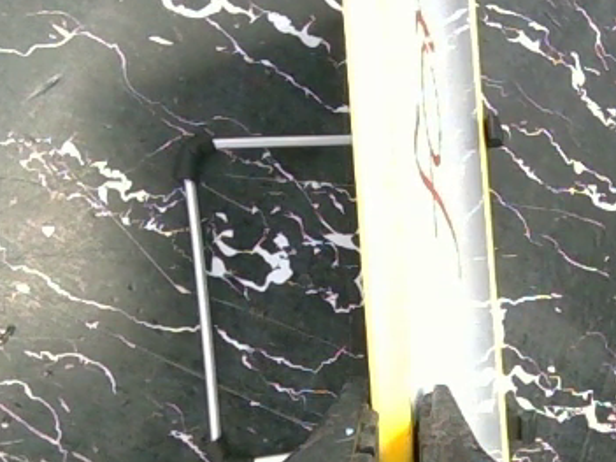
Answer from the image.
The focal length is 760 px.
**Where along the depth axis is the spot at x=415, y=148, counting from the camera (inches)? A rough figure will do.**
6 inches

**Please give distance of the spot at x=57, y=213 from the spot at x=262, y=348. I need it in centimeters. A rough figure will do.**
11 centimeters

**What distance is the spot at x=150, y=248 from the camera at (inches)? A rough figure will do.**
14 inches

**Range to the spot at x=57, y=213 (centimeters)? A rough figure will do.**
35 centimeters

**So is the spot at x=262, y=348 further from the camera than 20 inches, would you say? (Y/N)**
N

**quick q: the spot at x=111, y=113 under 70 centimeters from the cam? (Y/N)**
Y

